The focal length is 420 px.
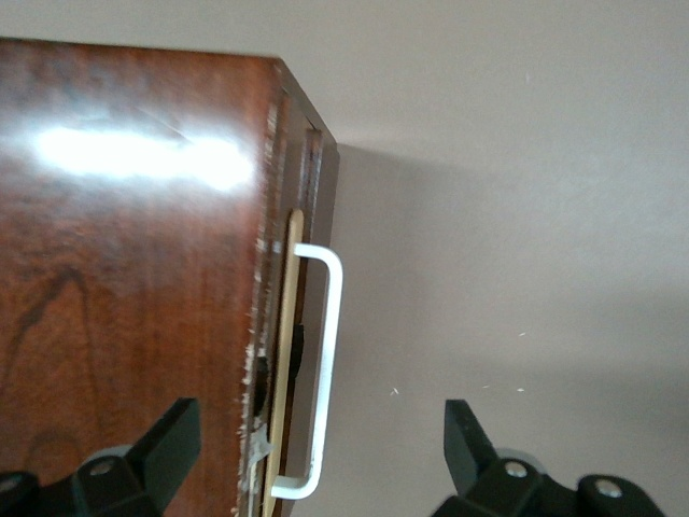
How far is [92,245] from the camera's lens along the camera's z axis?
21.2 centimetres

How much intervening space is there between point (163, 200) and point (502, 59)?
33.2cm

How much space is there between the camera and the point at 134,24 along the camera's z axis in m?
0.418

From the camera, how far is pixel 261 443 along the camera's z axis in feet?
0.785

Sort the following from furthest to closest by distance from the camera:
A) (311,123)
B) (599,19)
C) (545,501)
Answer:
(599,19) → (311,123) → (545,501)

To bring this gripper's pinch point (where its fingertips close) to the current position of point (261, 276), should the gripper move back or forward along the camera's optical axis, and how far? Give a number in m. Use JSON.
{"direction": "forward", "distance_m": 0.042}

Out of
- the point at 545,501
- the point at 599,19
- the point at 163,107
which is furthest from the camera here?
the point at 599,19

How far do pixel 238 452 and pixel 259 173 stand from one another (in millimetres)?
142

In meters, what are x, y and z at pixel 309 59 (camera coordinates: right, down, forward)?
(-0.037, -0.196, 0.401)

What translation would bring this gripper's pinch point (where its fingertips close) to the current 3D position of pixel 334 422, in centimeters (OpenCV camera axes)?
(-0.4, 10.2, 26.4)

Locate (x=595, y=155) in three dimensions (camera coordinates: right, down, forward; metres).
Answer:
(0.227, -0.099, 0.379)

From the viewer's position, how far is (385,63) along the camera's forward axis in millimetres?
393

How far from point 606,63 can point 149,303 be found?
0.421m

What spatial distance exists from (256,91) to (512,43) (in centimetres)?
29.3

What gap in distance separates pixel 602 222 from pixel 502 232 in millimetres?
91

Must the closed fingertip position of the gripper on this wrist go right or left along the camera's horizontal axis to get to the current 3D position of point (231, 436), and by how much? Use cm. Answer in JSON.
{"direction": "left", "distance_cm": 4.9}

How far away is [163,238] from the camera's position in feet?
0.680

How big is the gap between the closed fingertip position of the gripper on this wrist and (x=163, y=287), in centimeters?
10.7

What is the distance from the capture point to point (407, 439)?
0.421 meters

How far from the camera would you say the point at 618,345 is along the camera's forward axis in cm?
39.1

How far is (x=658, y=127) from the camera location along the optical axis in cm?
37.1

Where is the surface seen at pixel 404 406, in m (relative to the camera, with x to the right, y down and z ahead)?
(0.057, 0.144, 0.419)

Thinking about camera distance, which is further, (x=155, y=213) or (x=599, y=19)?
(x=599, y=19)

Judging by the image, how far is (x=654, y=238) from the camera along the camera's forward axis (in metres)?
0.380

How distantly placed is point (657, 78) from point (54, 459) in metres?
0.531

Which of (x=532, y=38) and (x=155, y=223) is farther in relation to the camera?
(x=532, y=38)

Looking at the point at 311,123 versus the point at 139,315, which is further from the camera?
the point at 311,123
